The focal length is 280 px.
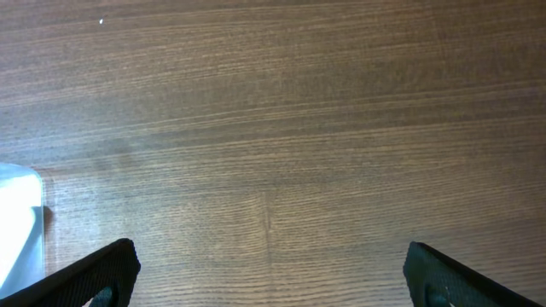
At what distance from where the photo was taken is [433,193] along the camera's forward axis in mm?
221

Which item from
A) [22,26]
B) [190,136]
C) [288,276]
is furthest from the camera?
[22,26]

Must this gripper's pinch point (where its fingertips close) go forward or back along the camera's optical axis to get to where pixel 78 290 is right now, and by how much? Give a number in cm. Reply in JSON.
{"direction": "back", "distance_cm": 2.8}

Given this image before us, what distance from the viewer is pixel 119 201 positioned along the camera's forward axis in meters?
0.230

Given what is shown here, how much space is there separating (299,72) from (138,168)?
6.33 inches

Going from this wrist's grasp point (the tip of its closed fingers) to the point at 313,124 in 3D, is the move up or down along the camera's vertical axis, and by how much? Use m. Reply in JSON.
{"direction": "up", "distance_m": 0.059}

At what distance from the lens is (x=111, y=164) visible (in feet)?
0.772

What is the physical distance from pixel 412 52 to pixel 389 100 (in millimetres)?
50

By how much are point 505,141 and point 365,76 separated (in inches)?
4.96

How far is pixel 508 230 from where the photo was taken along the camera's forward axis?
214 millimetres

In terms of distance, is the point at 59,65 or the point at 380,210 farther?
the point at 59,65

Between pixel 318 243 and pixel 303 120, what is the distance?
10.1 centimetres

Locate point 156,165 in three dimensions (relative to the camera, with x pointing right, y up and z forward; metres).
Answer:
(-0.096, -0.011, 0.234)

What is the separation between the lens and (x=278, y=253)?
217 mm

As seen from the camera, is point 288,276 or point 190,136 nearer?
point 288,276

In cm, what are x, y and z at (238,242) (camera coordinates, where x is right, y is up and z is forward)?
(-2.5, -7.2, 22.0)

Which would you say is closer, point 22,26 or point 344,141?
point 344,141

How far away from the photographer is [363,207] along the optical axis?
0.726 feet

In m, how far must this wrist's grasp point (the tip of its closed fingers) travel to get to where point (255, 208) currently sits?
0.131

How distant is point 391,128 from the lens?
23.2 centimetres

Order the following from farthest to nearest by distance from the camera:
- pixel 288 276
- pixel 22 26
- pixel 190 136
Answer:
pixel 22 26, pixel 190 136, pixel 288 276

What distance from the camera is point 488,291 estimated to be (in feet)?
0.202

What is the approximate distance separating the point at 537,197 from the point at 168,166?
299 mm

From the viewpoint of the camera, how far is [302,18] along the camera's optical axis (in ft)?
0.831

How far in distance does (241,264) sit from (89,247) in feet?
0.413

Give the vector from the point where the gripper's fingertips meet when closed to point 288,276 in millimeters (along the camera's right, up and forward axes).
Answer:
(14, -62, 119)

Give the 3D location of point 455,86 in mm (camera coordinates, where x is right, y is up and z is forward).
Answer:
(159, 57, 236)
